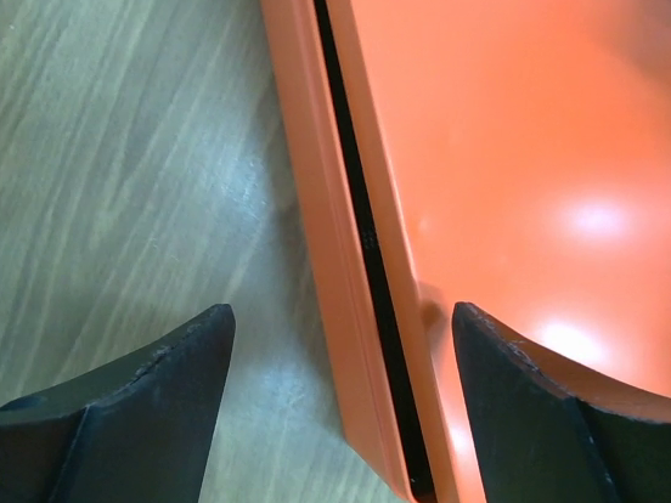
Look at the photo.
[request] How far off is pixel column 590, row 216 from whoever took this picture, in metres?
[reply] Estimated at 0.179 metres.
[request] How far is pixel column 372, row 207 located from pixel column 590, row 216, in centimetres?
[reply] Looks like 8.8 centimetres.
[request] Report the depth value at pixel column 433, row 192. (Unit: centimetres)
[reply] 15.2 centimetres, roughly.
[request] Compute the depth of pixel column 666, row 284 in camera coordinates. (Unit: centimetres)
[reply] It's 19.6 centimetres away.
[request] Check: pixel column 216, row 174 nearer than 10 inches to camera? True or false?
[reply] true
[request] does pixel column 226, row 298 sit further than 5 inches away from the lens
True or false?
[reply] true
